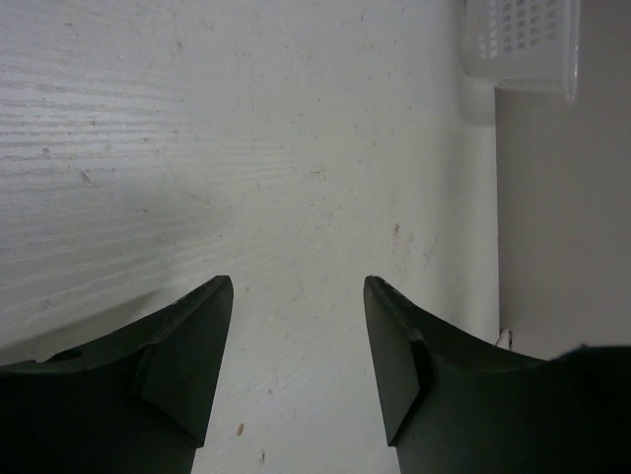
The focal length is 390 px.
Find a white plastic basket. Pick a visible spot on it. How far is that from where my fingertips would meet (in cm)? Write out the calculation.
Where the fingertips would meet: at (295, 285), depth ≈ 14.9 cm
White plastic basket: at (520, 41), depth ≈ 40.3 cm
Ahead = object depth - fingertip depth = 40.3 - 14.9 = 25.4 cm
Right of the fingertips ≈ 22.9 cm
Down from the fingertips ≈ -22.9 cm
Straight-line distance = √(ahead² + right² + down²) = √(25.4² + 22.9² + (-22.9)²) = 41.2 cm
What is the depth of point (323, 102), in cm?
23.4
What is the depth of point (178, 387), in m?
0.094
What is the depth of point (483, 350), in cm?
7.6
